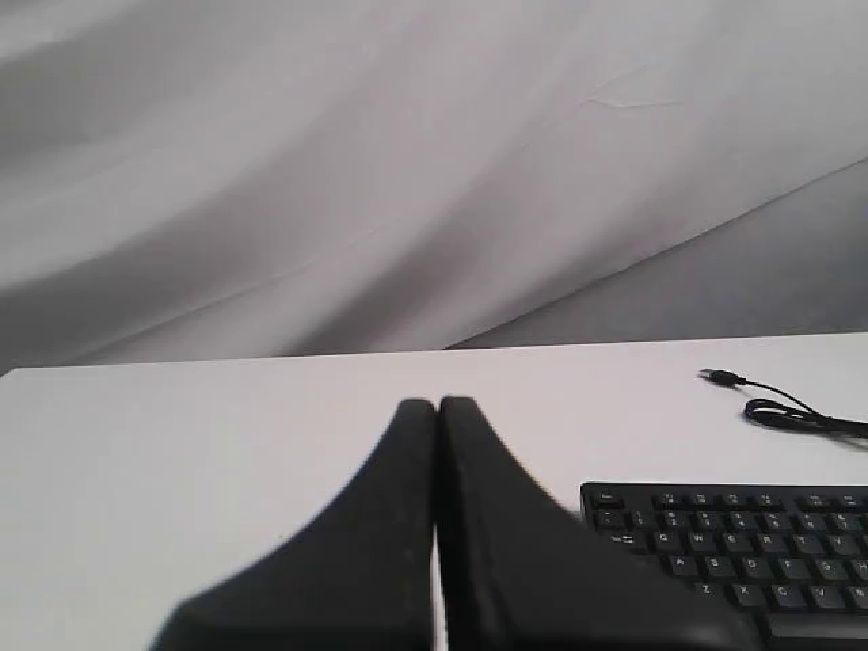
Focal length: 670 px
Q: How far is the keyboard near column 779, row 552 beyond where the jaws currently end, along the gripper axis? Give it in cm. Leave out the unit.
A: 13.6
Q: What vertical offset, in the gripper frame, lies between the keyboard and the gripper's approach axis? Give it in cm. Leave out the unit. Use signs: + is up.
A: -13.7
Q: Camera view: the keyboard left or right of the gripper?
A: right
